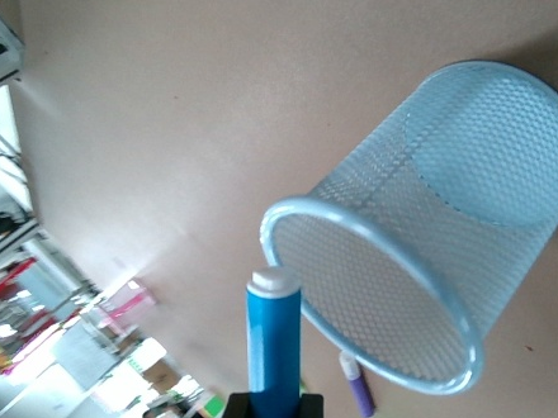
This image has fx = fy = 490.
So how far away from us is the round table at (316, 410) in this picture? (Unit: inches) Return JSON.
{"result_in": null}
